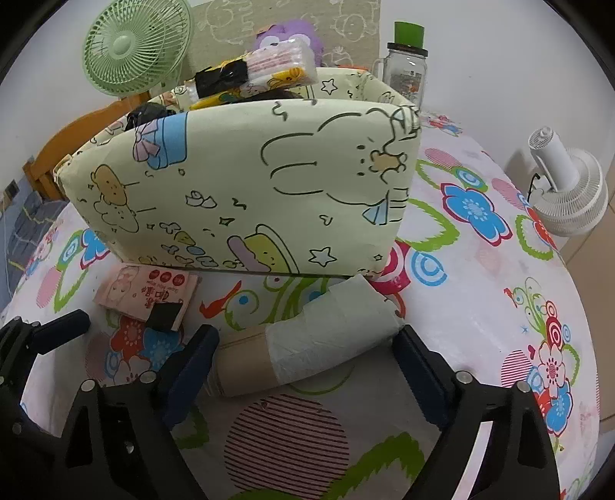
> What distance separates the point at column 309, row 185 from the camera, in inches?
Estimated at 3 inches.
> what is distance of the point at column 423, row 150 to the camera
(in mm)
Depth: 248 millimeters.
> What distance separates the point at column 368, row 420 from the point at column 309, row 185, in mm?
About 106 millimeters, straight-line.
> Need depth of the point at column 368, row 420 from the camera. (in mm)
Its depth is about 90 millimeters.
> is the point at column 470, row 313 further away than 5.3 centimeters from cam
yep
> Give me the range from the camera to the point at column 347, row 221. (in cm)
Maybe 10 centimeters.
